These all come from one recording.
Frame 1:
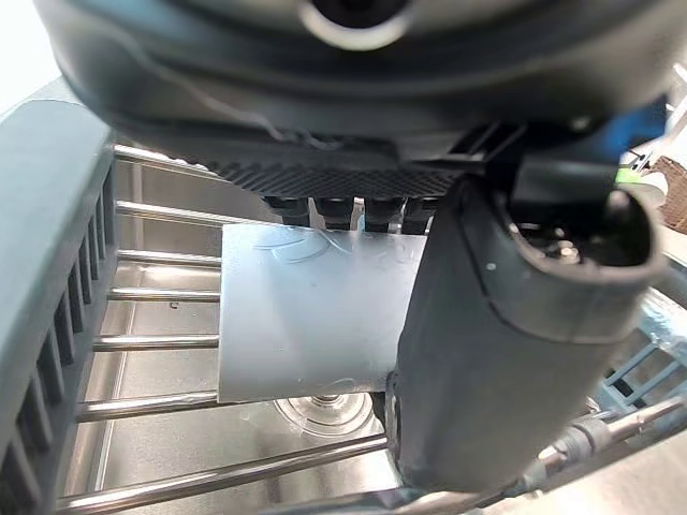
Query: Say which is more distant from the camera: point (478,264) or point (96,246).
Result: Point (96,246)
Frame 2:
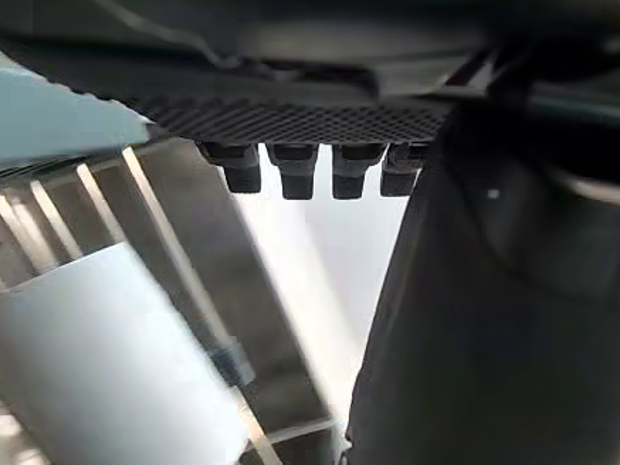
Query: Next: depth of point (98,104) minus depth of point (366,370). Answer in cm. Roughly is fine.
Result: 14 centimetres
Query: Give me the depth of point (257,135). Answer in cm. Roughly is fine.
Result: 9 centimetres
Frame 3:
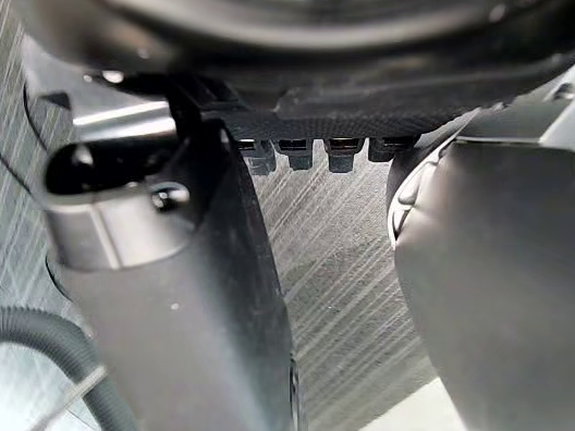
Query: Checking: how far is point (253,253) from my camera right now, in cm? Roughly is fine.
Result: 6 centimetres
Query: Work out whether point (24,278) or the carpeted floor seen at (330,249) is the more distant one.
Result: Point (24,278)
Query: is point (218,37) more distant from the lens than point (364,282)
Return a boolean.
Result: False
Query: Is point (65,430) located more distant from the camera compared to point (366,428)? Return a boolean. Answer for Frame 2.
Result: True
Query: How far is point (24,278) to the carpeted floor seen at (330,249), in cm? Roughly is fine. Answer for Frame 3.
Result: 79 centimetres
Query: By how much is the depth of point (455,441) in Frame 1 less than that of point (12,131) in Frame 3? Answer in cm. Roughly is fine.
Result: 69 centimetres
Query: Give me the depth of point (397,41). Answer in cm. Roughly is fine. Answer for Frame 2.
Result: 5 centimetres
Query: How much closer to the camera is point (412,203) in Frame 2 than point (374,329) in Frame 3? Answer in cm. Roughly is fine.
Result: 63 centimetres
